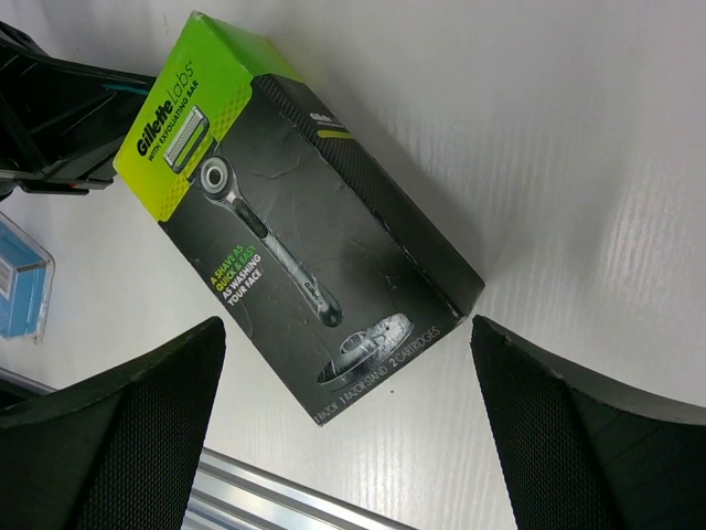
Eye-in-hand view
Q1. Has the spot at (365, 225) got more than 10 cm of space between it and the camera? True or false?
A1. True.

